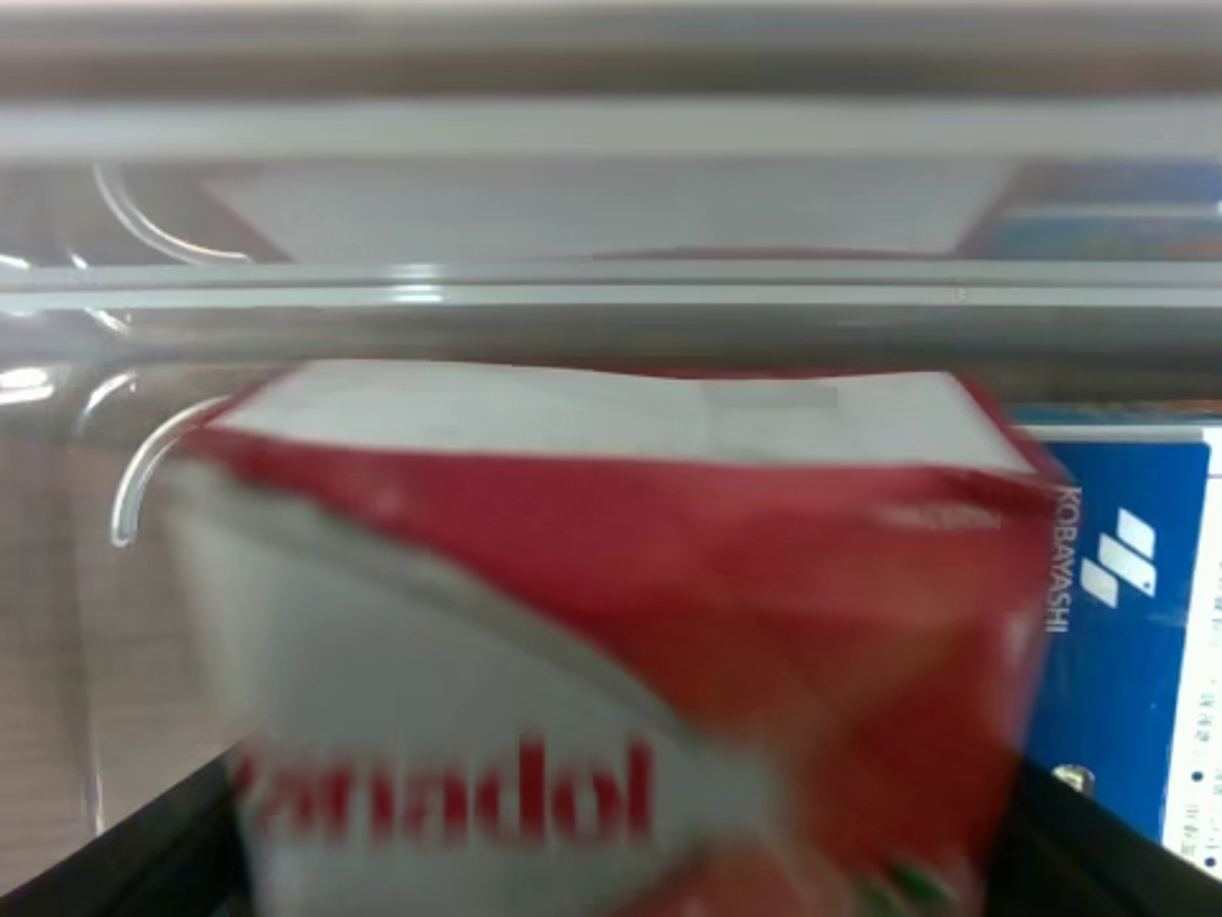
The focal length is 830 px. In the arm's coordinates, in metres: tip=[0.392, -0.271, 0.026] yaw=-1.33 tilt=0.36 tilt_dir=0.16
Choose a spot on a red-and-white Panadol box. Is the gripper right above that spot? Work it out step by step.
Red-and-white Panadol box: pixel (619, 612)
Where the gripper would land: (590, 751)
Offset right in the picture ≈ 0.000 m
Offset up in the picture ≈ 0.026 m
Picture right, in the arm's axes = (cos(yaw), sin(yaw)) = (cos(-1.33), sin(-1.33)) = (0.238, -0.971)
Picture up, in the arm's axes = (-sin(yaw), cos(yaw)) = (0.971, 0.238)
Move = offset right × picture right + offset up × picture up = 0.000 × (0.238, -0.971) + 0.026 × (0.971, 0.238) = (0.025, 0.006) m
Target = tip + move = (0.392, -0.271) + (0.025, 0.006) = (0.417, -0.265) m
Distance to move = √(0.025² + 0.006²) = 0.026 m
Lined up (within 0.02 m)? 0.026 ≥ 0.02, so no
